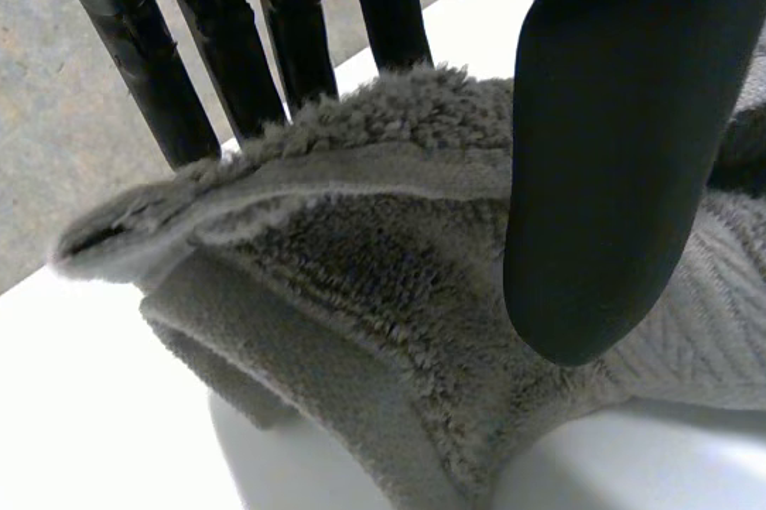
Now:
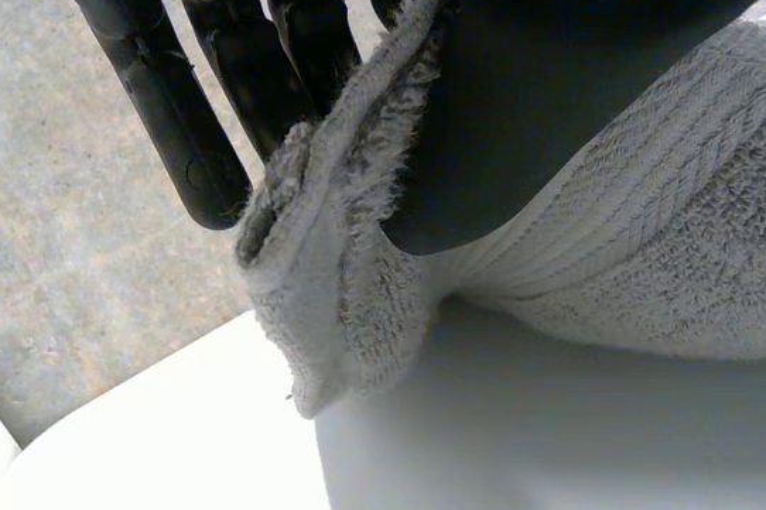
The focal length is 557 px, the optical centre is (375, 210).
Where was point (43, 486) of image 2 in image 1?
out of view
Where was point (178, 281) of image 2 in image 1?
[23, 200]
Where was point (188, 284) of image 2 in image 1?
[35, 202]
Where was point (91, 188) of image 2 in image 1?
out of view
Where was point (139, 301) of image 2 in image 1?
out of view
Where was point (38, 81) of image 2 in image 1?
out of view
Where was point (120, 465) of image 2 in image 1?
out of view
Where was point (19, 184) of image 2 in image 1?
out of view
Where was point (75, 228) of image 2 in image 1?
out of view
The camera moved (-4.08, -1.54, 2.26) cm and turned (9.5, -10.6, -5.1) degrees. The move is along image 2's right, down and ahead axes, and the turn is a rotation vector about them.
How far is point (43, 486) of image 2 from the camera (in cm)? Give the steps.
Same point in image 1: out of view, so can't triangulate
Depth: about 44.6 cm
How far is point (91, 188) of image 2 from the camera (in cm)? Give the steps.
Same point in image 1: out of view, so can't triangulate
Depth: about 55.1 cm
